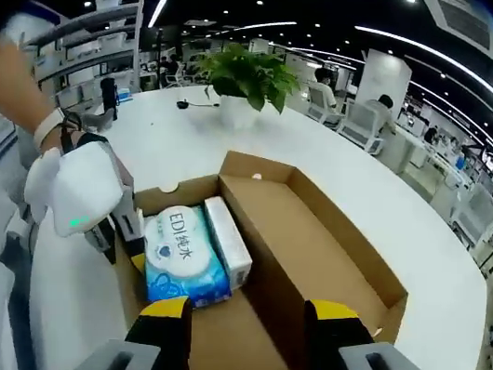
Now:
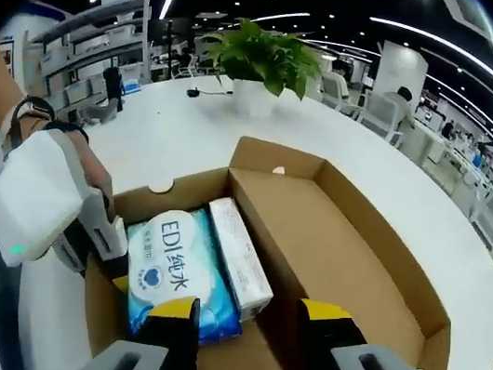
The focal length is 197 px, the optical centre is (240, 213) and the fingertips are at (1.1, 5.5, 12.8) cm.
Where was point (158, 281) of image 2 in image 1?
[170, 253]
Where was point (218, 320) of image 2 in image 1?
[214, 280]
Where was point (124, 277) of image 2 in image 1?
[140, 255]
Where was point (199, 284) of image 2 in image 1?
[200, 255]
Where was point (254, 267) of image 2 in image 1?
[238, 244]
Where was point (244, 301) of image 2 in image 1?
[232, 265]
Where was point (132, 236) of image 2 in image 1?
[147, 223]
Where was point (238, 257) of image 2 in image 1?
[227, 237]
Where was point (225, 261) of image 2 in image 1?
[217, 241]
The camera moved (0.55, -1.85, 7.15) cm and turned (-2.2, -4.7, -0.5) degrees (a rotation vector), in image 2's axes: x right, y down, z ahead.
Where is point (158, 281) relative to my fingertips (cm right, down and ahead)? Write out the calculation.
Same point in image 1: (170, 253)
Lens distortion: too large to triangulate
Estimated depth ≈ 14.6 cm
Right of the camera ≈ -6.8 cm
Down from the camera ≈ 5.6 cm
Offset = (right, down, depth) - fingertips = (-6.8, 5.6, 14.6) - (1.1, 5.5, 12.8) = (-7.9, 0.1, 1.8) cm
Between the fingers? no
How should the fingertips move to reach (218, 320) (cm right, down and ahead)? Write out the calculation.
Same point in image 1: (214, 280)
Lens distortion: too large to triangulate
Estimated depth ≈ 13.8 cm
Right of the camera ≈ -1.8 cm
Down from the camera ≈ 8.4 cm
Offset = (right, down, depth) - fingertips = (-1.8, 8.4, 13.8) - (1.1, 5.5, 12.8) = (-2.9, 2.9, 1.0) cm
Between the fingers? no
